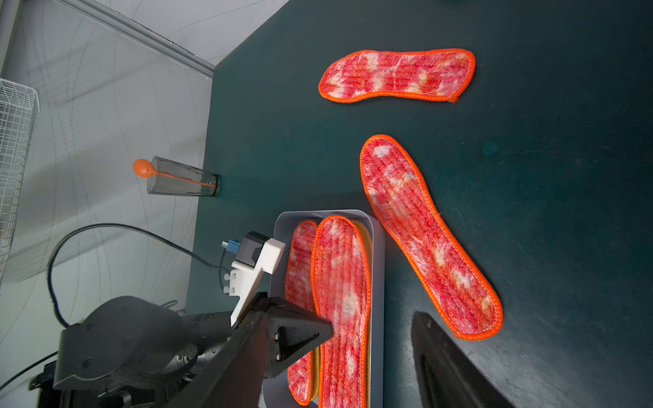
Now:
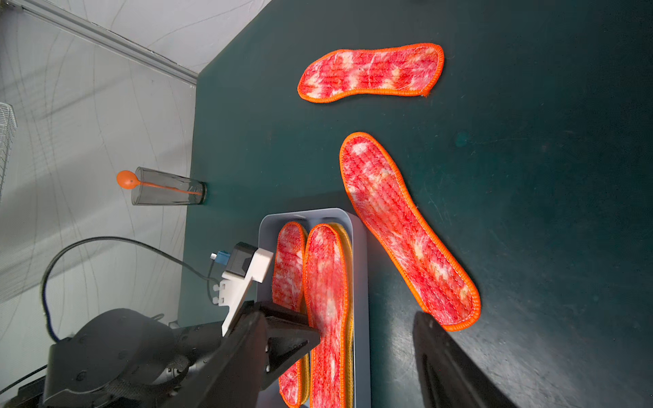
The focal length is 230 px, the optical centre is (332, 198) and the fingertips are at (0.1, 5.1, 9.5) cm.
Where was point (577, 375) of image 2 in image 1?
[603, 394]
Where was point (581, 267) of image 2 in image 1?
[612, 286]
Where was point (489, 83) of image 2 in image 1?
[522, 93]
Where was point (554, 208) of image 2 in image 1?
[586, 224]
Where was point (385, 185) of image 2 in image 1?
[407, 189]
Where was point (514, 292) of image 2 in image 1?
[539, 306]
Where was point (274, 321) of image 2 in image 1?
[286, 310]
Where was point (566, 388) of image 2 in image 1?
[590, 406]
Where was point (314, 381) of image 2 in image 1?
[324, 381]
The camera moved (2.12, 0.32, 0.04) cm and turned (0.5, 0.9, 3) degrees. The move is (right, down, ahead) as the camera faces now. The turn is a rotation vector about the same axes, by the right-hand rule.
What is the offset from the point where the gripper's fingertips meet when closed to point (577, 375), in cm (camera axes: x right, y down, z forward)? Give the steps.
In image 1: (603, 394)
Lens distortion: small
Without the rotation = (603, 394) rotated by (-0.5, -0.9, -3) degrees = (606, 380)
Parallax in x = 606 - 577 = 29 px
Pixels from centre = 606 - 332 = 274 px
Depth = (focal length * move right - pixels from centre * move ahead) / parallax = (230 * 2.12 - 274 * 0.04) / 29 = (487.6 - 10.96) / 29 = 476.64 / 29 = 16.4 cm
Right of the camera: about 17.5 cm
Down from the camera: about 11.9 cm
From the fingertips = (right, down, depth) - fingertips = (17.5, 11.9, 16.4) - (0.1, 5.1, 9.5) = (17.4, 6.8, 6.9) cm
Between the fingers? no
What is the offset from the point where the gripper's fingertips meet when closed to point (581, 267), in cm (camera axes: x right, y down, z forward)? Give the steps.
In image 1: (612, 286)
Lens distortion: small
Without the rotation = (612, 286) rotated by (-0.5, -0.9, -3) degrees = (608, 272)
Parallax in x = 608 - 581 = 27 px
Pixels from centre = 608 - 332 = 276 px
Depth = (focal length * move right - pixels from centre * move ahead) / parallax = (230 * 2.12 - 276 * 0.04) / 27 = (487.6 - 11.04) / 27 = 476.56 / 27 = 17.7 cm
Right of the camera: about 19.2 cm
Down from the camera: about 5.0 cm
From the fingertips = (right, down, depth) - fingertips = (19.2, 5.0, 17.7) - (0.1, 5.1, 9.5) = (19.1, -0.1, 8.2) cm
Between the fingers? no
